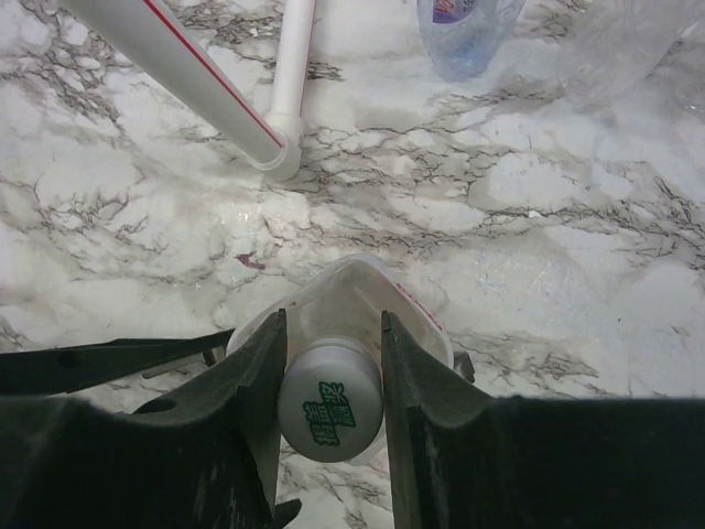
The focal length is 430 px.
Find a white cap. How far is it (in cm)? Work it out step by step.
Pixel: (332, 405)
Edges: (330, 337), (330, 462)
Span in the image = 462 - 337 = 125 px
True span ≈ 3.5 cm
Distance from the camera = focal length · true span / span in the image = 430 · 3.5 / 125 = 12.0 cm
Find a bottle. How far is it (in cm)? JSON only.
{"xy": [464, 32], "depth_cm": 27.3}
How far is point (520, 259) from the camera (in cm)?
33.4
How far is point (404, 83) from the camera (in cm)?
35.2
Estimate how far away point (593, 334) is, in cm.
32.4
